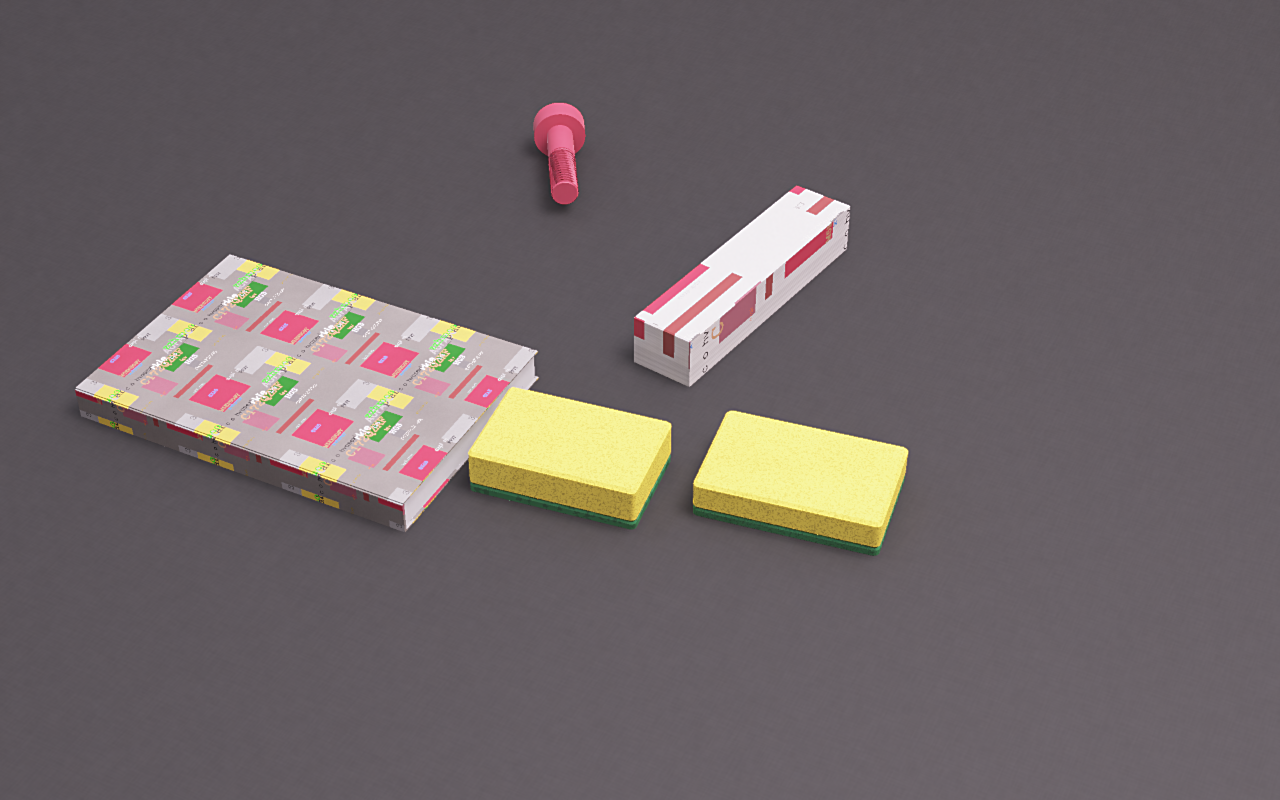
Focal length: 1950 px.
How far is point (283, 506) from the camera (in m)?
1.158
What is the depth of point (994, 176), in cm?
144.4
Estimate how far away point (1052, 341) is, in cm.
128.8
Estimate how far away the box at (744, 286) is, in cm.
130.0
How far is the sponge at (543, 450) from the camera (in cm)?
115.7
